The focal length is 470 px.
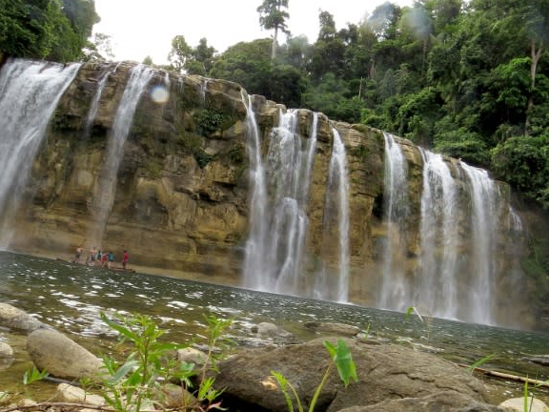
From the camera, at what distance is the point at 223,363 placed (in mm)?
3636

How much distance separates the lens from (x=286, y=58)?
5141 cm

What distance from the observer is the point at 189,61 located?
50.5 meters

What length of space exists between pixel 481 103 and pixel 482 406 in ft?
104

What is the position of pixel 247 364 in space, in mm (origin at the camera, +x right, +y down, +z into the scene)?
(-212, 1234, 3548)

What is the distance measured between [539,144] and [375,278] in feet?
42.4

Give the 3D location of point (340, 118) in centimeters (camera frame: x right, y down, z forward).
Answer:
(586, -774, 4249)

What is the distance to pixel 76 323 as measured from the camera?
6.52 meters

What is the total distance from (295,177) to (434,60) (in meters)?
18.6

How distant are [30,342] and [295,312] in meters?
9.69

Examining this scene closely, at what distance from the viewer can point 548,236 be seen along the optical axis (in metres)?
26.0

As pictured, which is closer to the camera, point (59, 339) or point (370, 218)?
point (59, 339)

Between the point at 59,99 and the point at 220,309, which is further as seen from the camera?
the point at 59,99

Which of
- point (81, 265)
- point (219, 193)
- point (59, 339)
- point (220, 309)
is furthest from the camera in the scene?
point (219, 193)

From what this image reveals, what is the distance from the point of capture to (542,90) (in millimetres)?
30259

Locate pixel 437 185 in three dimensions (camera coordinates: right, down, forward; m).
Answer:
(8.25, -1.01, 24.23)

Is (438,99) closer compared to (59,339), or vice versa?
(59,339)

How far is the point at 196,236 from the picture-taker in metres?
20.9

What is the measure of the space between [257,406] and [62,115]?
20.1 meters

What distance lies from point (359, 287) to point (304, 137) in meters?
7.71

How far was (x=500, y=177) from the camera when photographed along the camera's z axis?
2694 centimetres

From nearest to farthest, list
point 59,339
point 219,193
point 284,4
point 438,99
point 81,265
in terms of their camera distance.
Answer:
point 59,339 < point 81,265 < point 219,193 < point 438,99 < point 284,4

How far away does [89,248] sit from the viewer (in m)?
19.6
